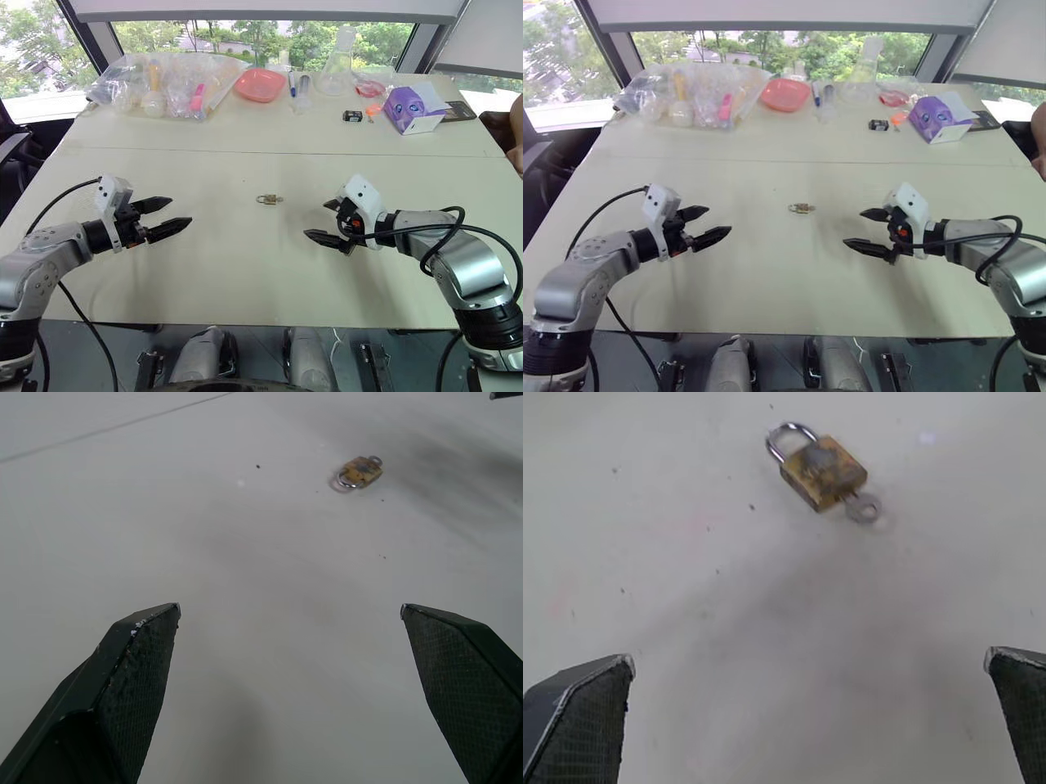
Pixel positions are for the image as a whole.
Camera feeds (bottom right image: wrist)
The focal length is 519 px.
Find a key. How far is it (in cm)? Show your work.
Position in the image: (863, 506)
Opposite edges: (848, 498), (879, 518)
Apparent size = √((879 - 848)² + (518 - 498)²) = 37 px
Actual size ≈ 1.4 cm
Distance = focal length × actual size / apparent size = 519 × 1.4 / 37 = 19.6 cm
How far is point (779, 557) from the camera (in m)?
0.177
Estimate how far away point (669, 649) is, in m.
0.165
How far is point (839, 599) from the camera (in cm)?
16.5
